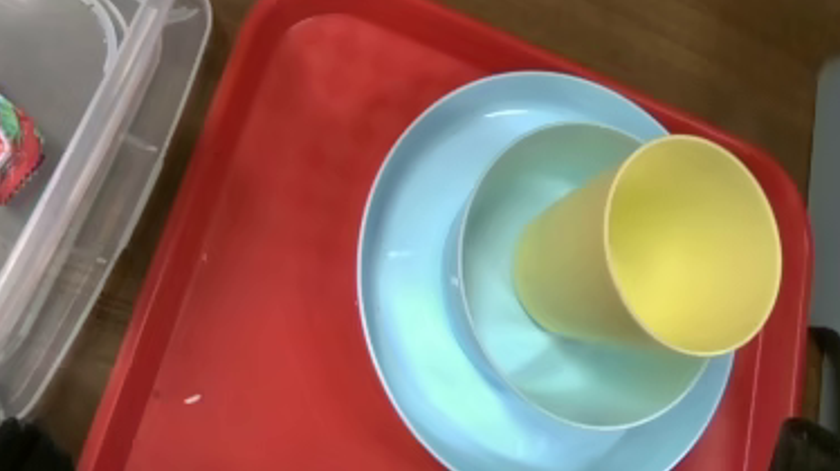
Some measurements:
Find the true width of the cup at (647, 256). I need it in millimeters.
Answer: 91 mm wide.
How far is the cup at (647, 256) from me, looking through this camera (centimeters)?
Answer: 26.1 cm from the camera.
